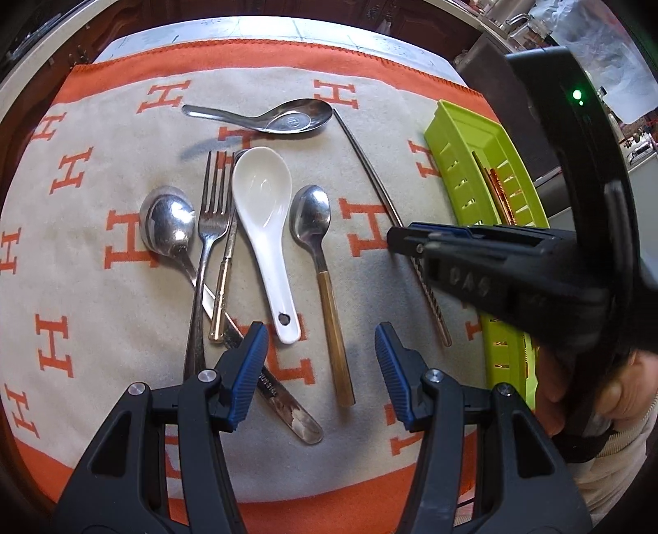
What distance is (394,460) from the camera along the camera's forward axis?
0.13 metres

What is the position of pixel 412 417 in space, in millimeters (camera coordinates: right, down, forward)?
(26, 46, 60)

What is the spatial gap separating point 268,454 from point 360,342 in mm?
96

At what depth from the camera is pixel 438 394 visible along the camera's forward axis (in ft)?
0.21

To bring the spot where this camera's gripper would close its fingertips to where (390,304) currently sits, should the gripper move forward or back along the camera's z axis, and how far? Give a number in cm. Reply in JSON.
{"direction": "forward", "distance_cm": 3.7}

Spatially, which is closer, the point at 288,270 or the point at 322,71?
the point at 288,270

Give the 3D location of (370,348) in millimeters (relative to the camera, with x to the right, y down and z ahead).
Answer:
(31, 59, 155)

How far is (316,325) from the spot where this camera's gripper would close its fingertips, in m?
0.02

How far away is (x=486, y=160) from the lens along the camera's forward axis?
25.6cm

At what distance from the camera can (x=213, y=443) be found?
0.05 m

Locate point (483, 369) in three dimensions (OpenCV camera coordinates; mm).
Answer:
(140, 97, 172)

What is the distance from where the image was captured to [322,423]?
0.440ft

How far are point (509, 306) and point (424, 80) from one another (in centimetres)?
36.7

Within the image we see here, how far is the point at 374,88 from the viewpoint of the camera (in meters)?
0.24

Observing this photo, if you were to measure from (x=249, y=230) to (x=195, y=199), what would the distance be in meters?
0.05

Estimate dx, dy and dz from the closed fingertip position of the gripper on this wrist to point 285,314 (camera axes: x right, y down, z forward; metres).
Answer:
(-0.020, -0.004, 0.007)

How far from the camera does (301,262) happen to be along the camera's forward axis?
0.528ft

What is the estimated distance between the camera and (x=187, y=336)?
5.10 inches

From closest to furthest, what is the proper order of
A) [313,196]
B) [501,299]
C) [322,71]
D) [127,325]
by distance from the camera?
[501,299] < [127,325] < [313,196] < [322,71]

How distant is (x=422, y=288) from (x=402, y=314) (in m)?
0.03

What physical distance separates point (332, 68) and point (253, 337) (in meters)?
0.29

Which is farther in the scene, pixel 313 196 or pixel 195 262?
pixel 313 196

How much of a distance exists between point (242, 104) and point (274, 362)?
208mm

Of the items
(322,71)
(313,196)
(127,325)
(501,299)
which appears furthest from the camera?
(322,71)

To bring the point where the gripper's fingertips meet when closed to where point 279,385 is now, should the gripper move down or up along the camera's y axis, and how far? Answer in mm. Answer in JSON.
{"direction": "down", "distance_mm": 40}

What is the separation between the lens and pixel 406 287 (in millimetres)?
174

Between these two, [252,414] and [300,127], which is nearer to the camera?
[252,414]
